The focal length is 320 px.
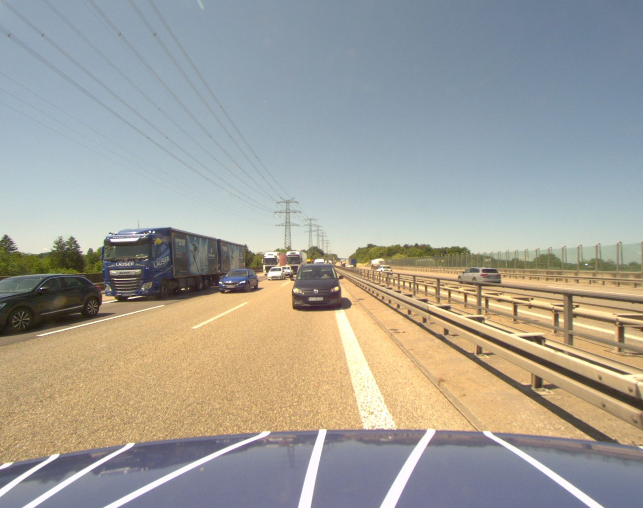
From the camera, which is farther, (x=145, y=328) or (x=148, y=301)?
(x=148, y=301)

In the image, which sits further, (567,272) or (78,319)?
(567,272)

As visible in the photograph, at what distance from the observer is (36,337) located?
8.44 meters

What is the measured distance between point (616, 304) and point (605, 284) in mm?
16953

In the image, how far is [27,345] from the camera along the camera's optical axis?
7.48 meters

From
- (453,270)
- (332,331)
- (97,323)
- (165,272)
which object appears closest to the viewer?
(332,331)

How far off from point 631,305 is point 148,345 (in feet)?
59.3

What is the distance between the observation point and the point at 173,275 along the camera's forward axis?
59.2 feet

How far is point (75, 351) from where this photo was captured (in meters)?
6.74

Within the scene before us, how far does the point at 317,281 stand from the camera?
13861mm

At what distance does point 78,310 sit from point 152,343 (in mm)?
5019

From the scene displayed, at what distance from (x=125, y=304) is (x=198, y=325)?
8725mm

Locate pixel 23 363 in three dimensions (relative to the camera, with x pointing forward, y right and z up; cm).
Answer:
(599, -566, -208)

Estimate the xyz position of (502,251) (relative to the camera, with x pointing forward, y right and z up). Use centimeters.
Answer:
(4378, 2463, 28)

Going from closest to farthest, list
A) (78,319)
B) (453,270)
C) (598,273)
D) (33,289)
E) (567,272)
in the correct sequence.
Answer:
(33,289), (78,319), (598,273), (567,272), (453,270)

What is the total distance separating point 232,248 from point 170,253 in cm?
1171

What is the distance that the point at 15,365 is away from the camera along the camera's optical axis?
19.1 ft

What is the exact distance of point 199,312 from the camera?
12.2 meters

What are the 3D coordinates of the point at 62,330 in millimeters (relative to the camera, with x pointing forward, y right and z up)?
(9281, -7574, -2237)

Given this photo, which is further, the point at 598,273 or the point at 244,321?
the point at 598,273

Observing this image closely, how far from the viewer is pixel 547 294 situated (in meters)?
18.2

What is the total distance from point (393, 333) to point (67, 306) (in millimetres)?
9922

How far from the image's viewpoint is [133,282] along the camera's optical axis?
1573 cm
